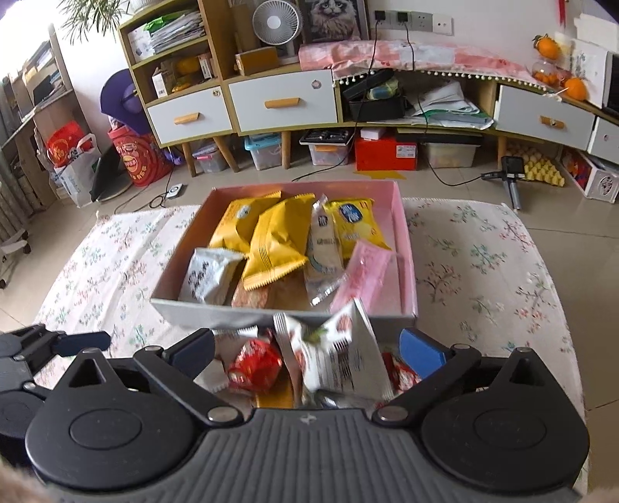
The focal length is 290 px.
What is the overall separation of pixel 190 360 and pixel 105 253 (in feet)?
1.48

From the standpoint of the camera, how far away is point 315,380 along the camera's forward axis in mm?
187

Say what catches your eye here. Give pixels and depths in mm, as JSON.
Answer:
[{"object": "white nut-print packet", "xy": [341, 348], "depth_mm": 191}, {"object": "red wrapper", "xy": [253, 362], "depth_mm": 213}, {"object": "blue label", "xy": [351, 213], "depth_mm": 331}, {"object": "pink packet", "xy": [364, 275], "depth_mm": 263}]

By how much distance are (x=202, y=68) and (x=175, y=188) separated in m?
0.54

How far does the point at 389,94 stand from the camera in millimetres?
772

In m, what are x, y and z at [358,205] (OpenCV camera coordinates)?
(0.062, -0.070, 0.339)

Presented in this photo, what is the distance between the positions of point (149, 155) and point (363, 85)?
3.400 ft

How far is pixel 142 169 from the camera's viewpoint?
1219mm

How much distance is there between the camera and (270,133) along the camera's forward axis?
105.4 cm

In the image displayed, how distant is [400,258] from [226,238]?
0.19m

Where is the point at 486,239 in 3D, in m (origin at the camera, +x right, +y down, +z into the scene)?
(0.227, -0.030, 0.312)

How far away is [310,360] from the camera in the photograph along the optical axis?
19.1cm

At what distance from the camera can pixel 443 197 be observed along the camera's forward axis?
2.869ft

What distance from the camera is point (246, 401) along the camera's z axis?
0.730 ft

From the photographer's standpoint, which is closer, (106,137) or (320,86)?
(320,86)

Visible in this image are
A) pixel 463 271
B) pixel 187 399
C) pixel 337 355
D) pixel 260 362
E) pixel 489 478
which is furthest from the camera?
pixel 463 271

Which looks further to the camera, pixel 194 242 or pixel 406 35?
pixel 406 35

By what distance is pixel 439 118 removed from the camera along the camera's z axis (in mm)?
798
